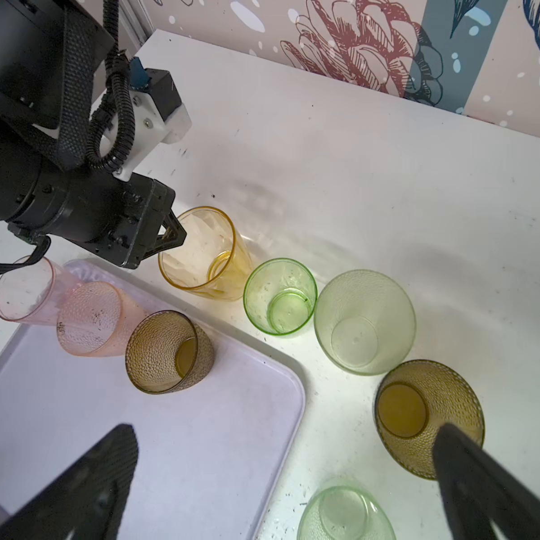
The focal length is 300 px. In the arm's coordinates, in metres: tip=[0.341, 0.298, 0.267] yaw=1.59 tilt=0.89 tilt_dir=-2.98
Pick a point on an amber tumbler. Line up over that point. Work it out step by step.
Amber tumbler: at (426, 396)
Spot straight below the gripper: (323, 415)
Error right in the image ≈ 0.104 m
Error up in the image ≈ 0.016 m
Image right, in the arm's axes = (cos(yaw), sin(yaw)) = (cos(1.59), sin(1.59)) = (-0.019, 1.000)
Image up, in the arm's axes = (-sin(yaw), cos(yaw)) = (-1.000, -0.019)
Move = error right × image right + error up × image up = 0.104 × (-0.019, 1.000) + 0.016 × (-1.000, -0.019) = (-0.018, 0.104) m
Goal = tip + move = (0.341, 0.298) + (-0.018, 0.104) = (0.323, 0.402) m
Length of the move = √((-0.018)² + 0.104²) = 0.106 m
Already lined up (within 0.02 m)? 0.106 ≥ 0.02, so no
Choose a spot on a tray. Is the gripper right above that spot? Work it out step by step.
Tray: at (216, 432)
Spot straight below the gripper: (323, 415)
Error right in the image ≈ -0.117 m
Error up in the image ≈ -0.015 m
Image right, in the arm's axes = (cos(yaw), sin(yaw)) = (cos(1.59), sin(1.59)) = (-0.019, 1.000)
Image up, in the arm's axes = (-sin(yaw), cos(yaw)) = (-1.000, -0.019)
Move = error right × image right + error up × image up = -0.117 × (-0.019, 1.000) + (-0.015) × (-1.000, -0.019) = (0.017, -0.117) m
Goal = tip + move = (0.341, 0.298) + (0.017, -0.117) = (0.358, 0.181) m
Length of the move = √(0.017² + (-0.117)²) = 0.118 m
Lined up (within 0.02 m)? 0.118 ≥ 0.02, so no
